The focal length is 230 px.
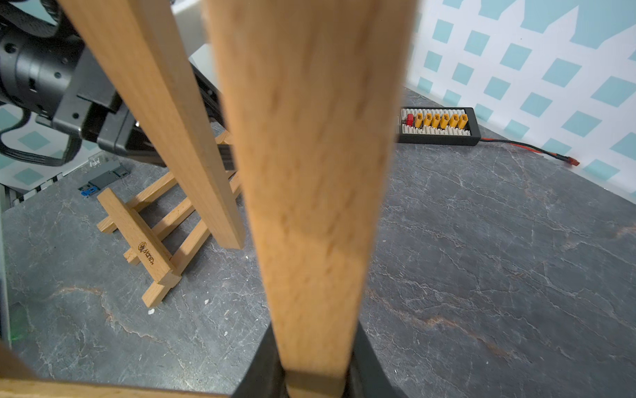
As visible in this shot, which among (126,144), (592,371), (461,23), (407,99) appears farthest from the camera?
(407,99)

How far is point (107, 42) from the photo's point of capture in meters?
0.069

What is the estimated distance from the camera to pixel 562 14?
29.1 cm

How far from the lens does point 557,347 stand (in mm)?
258

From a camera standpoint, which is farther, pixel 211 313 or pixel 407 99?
pixel 407 99

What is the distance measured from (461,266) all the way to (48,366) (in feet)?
1.760

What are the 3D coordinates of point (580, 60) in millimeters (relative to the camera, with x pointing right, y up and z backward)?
(347, 171, -303)

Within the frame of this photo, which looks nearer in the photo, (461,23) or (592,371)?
(592,371)

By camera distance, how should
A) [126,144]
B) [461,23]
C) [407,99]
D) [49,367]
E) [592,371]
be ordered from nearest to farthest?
[126,144]
[592,371]
[49,367]
[461,23]
[407,99]

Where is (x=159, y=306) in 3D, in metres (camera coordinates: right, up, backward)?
(-0.216, -0.136, -0.320)

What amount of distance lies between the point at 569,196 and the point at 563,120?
0.352 feet

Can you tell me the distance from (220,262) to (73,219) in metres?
0.305

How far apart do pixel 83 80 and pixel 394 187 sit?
1.198 ft

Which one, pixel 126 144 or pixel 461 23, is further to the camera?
pixel 461 23

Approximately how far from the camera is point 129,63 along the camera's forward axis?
0.241 ft

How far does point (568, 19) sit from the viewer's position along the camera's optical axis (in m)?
0.290

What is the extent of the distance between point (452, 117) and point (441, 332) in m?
0.315

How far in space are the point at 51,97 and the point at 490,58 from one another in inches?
20.90

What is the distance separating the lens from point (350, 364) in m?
0.074

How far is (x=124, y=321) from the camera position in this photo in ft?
1.031

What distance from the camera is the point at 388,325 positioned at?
28.3cm

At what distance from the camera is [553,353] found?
0.839 feet

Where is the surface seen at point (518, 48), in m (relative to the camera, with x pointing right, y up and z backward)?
(0.299, 0.209, -0.340)
